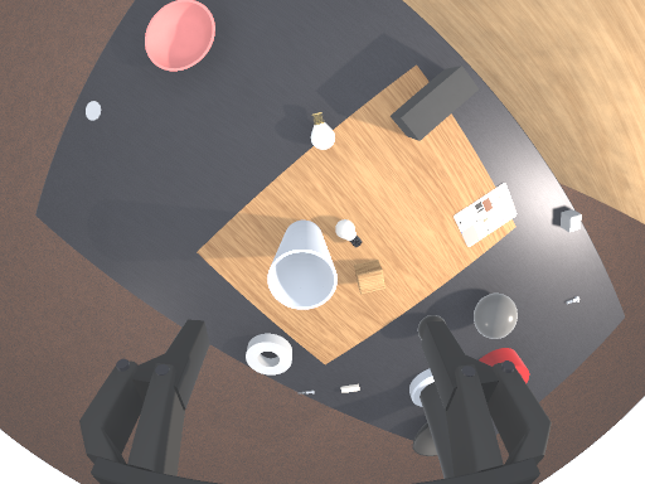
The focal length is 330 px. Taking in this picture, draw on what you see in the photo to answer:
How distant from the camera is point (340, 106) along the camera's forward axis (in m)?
0.34

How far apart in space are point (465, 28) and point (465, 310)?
2.094 ft

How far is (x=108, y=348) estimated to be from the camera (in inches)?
59.51

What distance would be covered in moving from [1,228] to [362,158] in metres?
1.97

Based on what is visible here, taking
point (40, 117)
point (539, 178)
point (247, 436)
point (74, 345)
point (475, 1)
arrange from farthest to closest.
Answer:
point (247, 436)
point (74, 345)
point (40, 117)
point (475, 1)
point (539, 178)

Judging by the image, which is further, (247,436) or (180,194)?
(247,436)

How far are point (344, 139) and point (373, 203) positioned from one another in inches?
3.28

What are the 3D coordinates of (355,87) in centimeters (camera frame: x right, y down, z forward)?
(3.6, -16.8, 33.2)

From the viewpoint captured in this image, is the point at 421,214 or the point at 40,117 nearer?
the point at 421,214

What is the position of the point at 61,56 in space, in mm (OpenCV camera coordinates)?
(-1090, -775, 919)

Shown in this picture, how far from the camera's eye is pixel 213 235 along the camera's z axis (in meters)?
0.39

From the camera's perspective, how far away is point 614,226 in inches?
52.86

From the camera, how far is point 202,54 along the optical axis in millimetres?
292

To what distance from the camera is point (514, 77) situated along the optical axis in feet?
2.10

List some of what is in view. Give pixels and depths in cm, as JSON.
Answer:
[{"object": "block", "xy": [369, 276], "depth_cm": 39.1}, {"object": "cup", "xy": [302, 270], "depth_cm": 37.3}, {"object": "bulb", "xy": [321, 132], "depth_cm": 32.8}, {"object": "card", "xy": [485, 214], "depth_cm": 39.6}, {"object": "bowl", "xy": [179, 34], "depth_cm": 29.2}]

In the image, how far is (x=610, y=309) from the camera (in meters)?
0.49

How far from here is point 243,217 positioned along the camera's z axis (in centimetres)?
38.6

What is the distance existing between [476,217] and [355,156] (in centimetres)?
17.8
